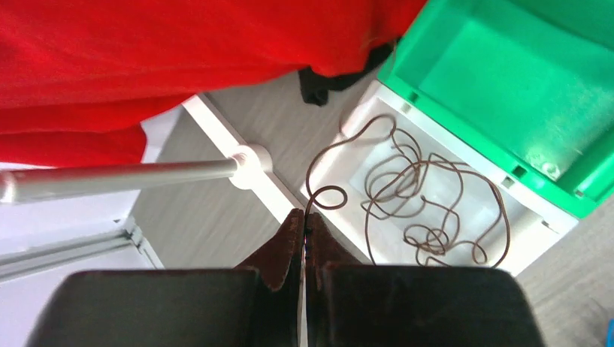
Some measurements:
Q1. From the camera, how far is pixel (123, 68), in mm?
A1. 184 millimetres

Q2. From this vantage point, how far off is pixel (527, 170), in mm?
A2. 210 millimetres

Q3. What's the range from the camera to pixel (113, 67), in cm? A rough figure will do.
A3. 18 centimetres

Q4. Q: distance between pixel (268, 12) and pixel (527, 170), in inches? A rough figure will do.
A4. 7 inches

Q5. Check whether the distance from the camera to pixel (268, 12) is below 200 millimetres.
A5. yes

